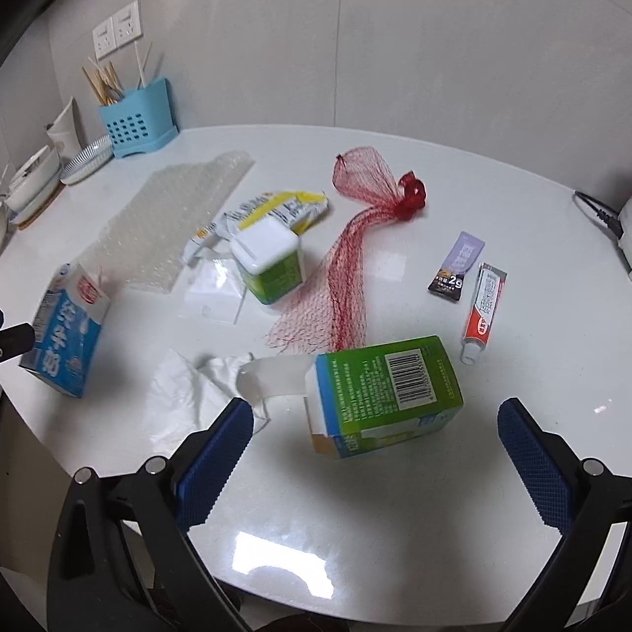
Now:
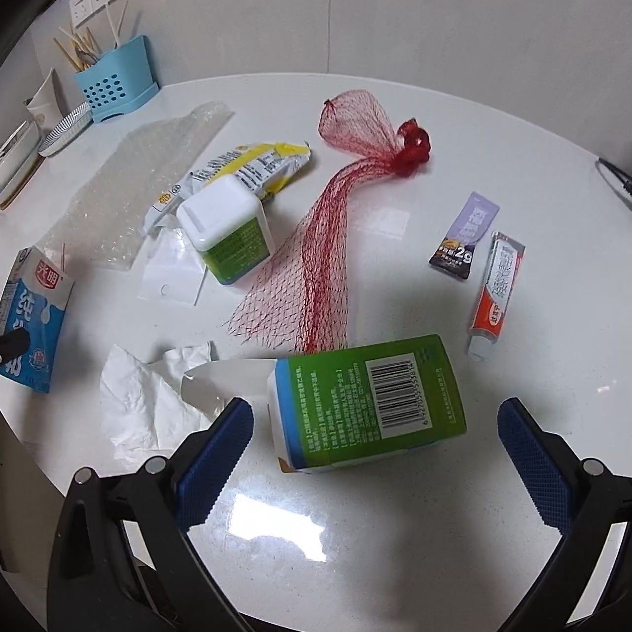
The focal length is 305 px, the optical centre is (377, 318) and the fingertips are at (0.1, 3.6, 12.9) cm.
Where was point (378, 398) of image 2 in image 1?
[395, 381]
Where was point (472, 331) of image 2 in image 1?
[464, 340]
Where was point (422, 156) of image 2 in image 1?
[419, 203]
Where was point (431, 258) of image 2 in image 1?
[429, 285]
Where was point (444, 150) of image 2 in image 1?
[438, 197]
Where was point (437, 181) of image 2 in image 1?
[432, 224]
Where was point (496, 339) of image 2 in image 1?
[485, 346]
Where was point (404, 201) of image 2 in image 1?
[406, 241]
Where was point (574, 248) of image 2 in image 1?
[551, 272]
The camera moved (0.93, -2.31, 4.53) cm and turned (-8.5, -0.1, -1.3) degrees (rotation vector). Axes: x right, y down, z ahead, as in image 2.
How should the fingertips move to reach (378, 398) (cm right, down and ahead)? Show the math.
In image 1: (395, 381)
Lens distortion: small
Corrected for the turn = (395, 381) rotated by (8.5, 0.1, 1.3) degrees = (394, 335)
Disparity in y = 335 - 398 = -63 px
Pixels from centre = 335 - 318 = 17 px
Depth = (focal length · move down - pixels from centre · move ahead) / disparity = (305 · (-2.31) - 17 · 4.53) / (-63) = (-704.55 - 77.01) / (-63) = -781.56 / (-63) = 12.4 cm
Right of the camera = (x - centre x) · depth / focal length = (378 - 377) · 12.4 / 305 = 0.0 cm
Down from the camera = (y - centre y) · depth / focal length = (398 - 318) · 12.4 / 305 = 3.3 cm
Offset = (right, down, depth) - fingertips = (0.0, 3.3, 12.4) - (0.1, 3.6, 12.9) = (-0.1, -0.3, -0.5) cm
If I closed now, would that point be between the fingertips? yes
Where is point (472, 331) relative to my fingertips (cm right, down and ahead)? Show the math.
In image 1: (464, 340)
Lens distortion: small
Corrected for the turn = (464, 340) rotated by (8.5, 0.1, 1.3) degrees = (465, 297)
Disparity in y = 297 - 331 = -34 px
Pixels from centre = 297 - 318 = -21 px
Depth = (focal length · move down - pixels from centre · move ahead) / disparity = (305 · (-2.31) - (-21) · 4.53) / (-34) = (-704.55 - (-95.13)) / (-34) = -609.42 / (-34) = 17.9 cm
Right of the camera = (x - centre x) · depth / focal length = (472 - 377) · 17.9 / 305 = 5.6 cm
Down from the camera = (y - centre y) · depth / focal length = (331 - 318) · 17.9 / 305 = 0.8 cm
Offset = (right, down, depth) - fingertips = (5.6, 0.8, 17.9) - (0.1, 3.6, 12.9) = (5.5, -2.8, 5.0) cm
If I closed now, would that point be between the fingertips? no
